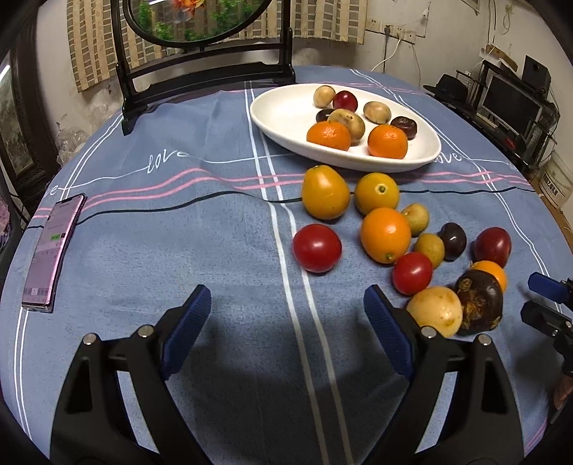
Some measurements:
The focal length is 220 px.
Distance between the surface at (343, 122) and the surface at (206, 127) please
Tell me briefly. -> About 18.6 cm, straight-line.
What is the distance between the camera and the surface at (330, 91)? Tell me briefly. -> Close to 28.7 cm.
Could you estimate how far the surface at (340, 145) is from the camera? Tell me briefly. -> Roughly 19.6 cm from the viewpoint.
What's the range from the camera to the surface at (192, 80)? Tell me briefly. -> The surface at (192, 80) sits about 34.4 cm away.
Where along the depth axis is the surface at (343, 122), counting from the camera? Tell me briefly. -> Close to 21.6 cm.
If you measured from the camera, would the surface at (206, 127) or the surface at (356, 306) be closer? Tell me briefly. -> The surface at (356, 306) is nearer.
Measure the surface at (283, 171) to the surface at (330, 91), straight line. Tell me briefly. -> roughly 18.4 cm
